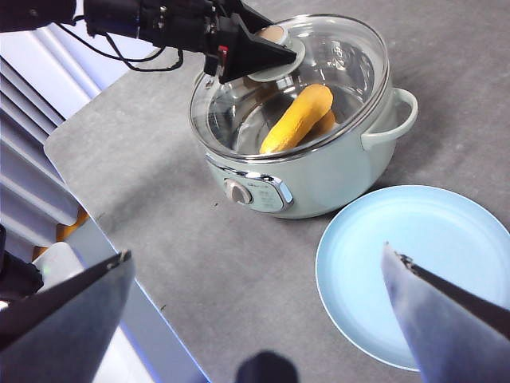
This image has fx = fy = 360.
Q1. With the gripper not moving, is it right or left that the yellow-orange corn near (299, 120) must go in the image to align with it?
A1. left

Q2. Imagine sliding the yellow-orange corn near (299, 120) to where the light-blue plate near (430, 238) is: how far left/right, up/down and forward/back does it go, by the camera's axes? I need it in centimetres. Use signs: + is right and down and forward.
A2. (13.9, 14.4, -6.0)

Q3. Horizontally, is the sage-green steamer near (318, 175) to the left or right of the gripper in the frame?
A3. right

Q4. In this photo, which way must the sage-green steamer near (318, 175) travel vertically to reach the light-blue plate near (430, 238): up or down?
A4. down

